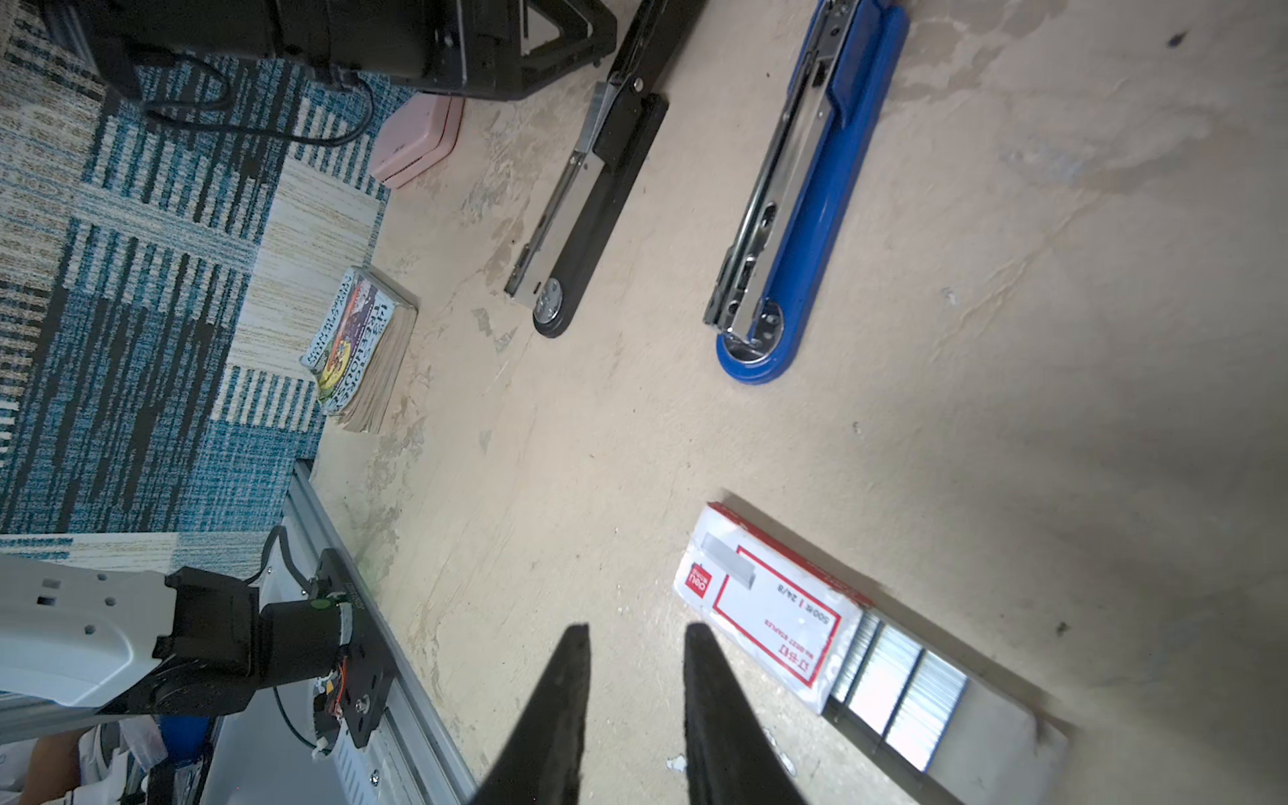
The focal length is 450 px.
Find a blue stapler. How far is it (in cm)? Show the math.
Location: (803, 196)
Opposite edges: (760, 171), (848, 202)
Apparent size = sqrt((848 - 760)^2 + (202 - 171)^2) = 93 px
True size ≈ 4.0 cm
Distance from the camera = focal length * true size / apparent size = 450 * 4.0 / 93 = 19.4 cm
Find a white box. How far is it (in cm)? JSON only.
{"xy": [766, 612], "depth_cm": 17.0}
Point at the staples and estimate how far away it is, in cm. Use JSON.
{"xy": [900, 689], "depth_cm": 14.5}
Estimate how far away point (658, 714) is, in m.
0.205
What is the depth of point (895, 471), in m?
0.161
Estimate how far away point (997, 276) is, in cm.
15.1
